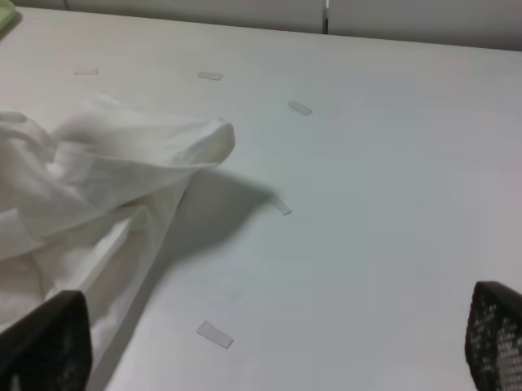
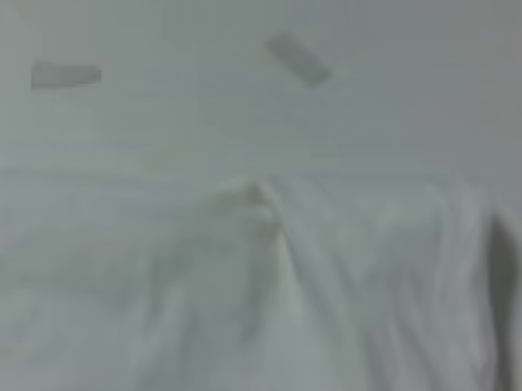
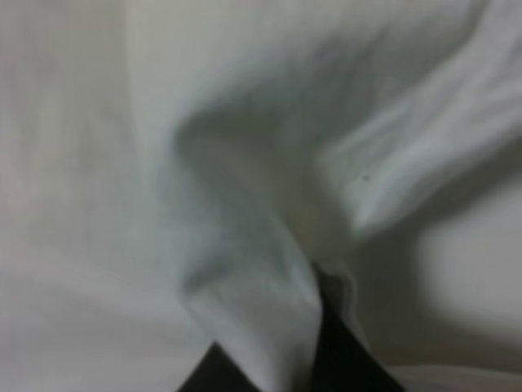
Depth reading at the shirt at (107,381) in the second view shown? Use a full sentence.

The image puts the shirt at (107,381) in the second view shown at a depth of 40.0 centimetres.

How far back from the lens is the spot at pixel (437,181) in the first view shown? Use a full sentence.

The estimated depth of the spot at pixel (437,181) in the first view shown from the camera is 48.8 centimetres.

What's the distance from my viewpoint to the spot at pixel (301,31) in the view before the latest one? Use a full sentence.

The scene depth at the spot at pixel (301,31) in the view before the latest one is 48.8 centimetres.

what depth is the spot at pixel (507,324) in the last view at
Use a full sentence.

The spot at pixel (507,324) in the last view lies at roughly 9.9 centimetres from the camera.

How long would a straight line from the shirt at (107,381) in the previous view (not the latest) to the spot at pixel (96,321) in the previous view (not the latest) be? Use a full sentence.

Measured point to point, the shirt at (107,381) in the previous view (not the latest) and the spot at pixel (96,321) in the previous view (not the latest) are 2.5 centimetres apart.

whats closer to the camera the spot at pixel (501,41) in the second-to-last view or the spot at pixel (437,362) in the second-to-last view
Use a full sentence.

Between the spot at pixel (437,362) in the second-to-last view and the spot at pixel (501,41) in the second-to-last view, the nearer to the camera turns out to be the spot at pixel (437,362) in the second-to-last view.

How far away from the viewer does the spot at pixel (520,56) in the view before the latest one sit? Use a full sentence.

The spot at pixel (520,56) in the view before the latest one appears at a camera distance of 48.9 centimetres.

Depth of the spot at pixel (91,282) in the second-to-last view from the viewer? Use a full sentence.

From the lens, the spot at pixel (91,282) in the second-to-last view is about 41.9 centimetres away.

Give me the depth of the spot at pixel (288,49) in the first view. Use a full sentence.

The estimated depth of the spot at pixel (288,49) in the first view from the camera is 66.3 centimetres.

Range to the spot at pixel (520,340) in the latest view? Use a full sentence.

Along the camera's viewing axis, the spot at pixel (520,340) in the latest view is 9.6 centimetres out.

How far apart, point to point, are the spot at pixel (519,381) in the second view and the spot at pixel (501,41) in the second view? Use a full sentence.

The Euclidean distance from the spot at pixel (519,381) in the second view to the spot at pixel (501,41) in the second view measures 16.1 centimetres.

